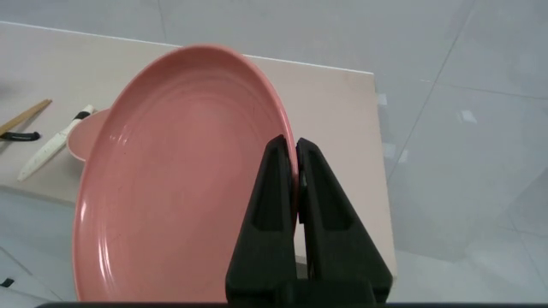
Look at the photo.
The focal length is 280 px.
Depth of the pink plate at [171, 179] from the viewer?
0.172 metres
I need to know if the white knife at [56, 140] is closer than 0.93 metres to the camera. (Y/N)
Y
Depth of the spot at [201, 281] from the viewer?
0.144 metres
How far does the camera sit from the spot at [140, 90]?
0.175 metres
The spot at [403, 248] vs the spot at [384, 106]: is the first one nearer the camera? (Y/N)
N
distance from camera to the spot at [44, 109]?
0.574 metres
what is distance of the spot at [88, 174] to the camera
0.185 metres
Guess how far the spot at [498, 178] is from the lens.
0.894 metres
